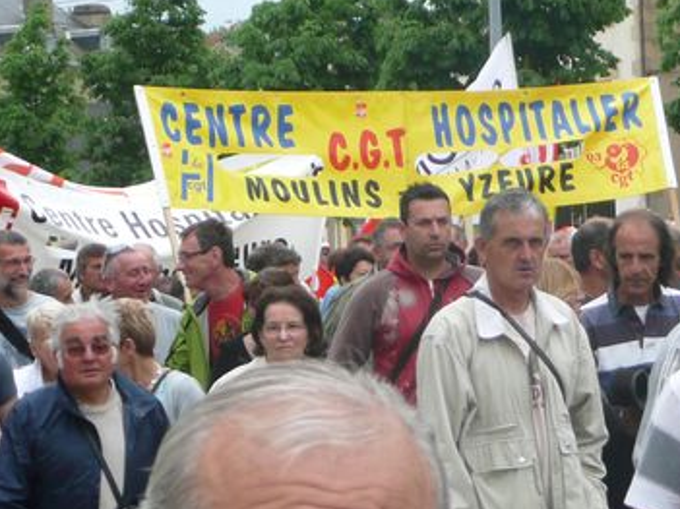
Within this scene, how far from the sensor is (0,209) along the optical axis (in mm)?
15870

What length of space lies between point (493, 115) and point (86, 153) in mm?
37130

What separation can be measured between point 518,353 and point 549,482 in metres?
0.42

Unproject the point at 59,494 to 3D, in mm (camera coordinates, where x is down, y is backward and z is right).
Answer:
(815, -8313, -953)

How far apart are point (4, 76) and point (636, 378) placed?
5142 centimetres

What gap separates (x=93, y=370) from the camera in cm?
831

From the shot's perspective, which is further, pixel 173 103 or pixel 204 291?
pixel 173 103

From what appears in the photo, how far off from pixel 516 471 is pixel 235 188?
9118 mm

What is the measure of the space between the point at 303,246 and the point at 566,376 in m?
11.6

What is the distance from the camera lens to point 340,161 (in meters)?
16.8

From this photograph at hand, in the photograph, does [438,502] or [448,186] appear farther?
[448,186]

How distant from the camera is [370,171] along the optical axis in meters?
16.9

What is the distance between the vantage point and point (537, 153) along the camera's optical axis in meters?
16.8

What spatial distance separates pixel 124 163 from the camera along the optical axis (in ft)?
174

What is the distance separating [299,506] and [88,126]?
51505 millimetres

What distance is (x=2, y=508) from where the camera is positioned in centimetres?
828

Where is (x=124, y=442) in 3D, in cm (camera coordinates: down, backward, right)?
(64, -838, -74)

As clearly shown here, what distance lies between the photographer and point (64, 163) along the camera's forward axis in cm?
5884

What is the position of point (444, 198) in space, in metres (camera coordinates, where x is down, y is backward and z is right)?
(-0.23, -9.88, 0.43)

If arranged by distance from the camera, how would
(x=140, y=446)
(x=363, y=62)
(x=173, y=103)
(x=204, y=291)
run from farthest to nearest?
1. (x=363, y=62)
2. (x=173, y=103)
3. (x=204, y=291)
4. (x=140, y=446)

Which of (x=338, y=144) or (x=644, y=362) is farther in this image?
(x=338, y=144)

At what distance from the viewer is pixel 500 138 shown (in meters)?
16.9

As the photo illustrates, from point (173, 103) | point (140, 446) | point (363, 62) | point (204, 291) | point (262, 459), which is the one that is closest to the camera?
point (262, 459)
